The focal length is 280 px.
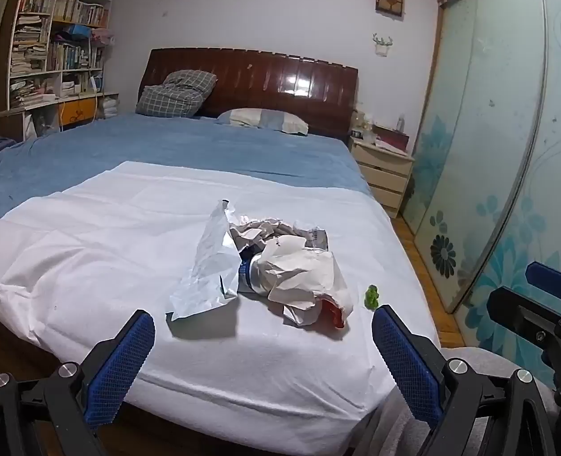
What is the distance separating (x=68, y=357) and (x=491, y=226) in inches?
55.91

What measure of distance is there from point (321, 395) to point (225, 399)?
0.09m

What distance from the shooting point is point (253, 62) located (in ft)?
6.45

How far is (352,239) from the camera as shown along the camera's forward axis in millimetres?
499

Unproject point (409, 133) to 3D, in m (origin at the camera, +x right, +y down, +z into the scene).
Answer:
(1.123, -0.821, 2.108)

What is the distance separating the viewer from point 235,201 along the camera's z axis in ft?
1.91

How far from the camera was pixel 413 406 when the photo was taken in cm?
7.0

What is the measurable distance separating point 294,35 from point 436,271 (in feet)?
6.78

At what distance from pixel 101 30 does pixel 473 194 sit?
325.2 cm

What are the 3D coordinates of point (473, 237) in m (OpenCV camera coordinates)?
(0.946, 0.035, 1.101)

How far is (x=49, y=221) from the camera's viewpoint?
371 mm

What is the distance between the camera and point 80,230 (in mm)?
370

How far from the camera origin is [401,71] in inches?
74.91

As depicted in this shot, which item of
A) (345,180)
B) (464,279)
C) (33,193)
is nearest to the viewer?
(33,193)

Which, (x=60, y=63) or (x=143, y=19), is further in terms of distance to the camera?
(x=143, y=19)

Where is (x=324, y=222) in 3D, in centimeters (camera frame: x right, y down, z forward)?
(8.8, -1.2, 54.8)

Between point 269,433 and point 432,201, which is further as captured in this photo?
point 432,201

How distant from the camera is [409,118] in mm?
2052

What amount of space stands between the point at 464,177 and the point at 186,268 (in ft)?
5.00

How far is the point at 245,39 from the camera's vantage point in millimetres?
1954

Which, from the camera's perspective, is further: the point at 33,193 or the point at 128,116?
the point at 128,116

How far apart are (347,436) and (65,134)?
1.78 m

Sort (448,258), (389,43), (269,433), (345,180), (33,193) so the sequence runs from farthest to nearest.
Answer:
(389,43) → (448,258) → (345,180) → (33,193) → (269,433)
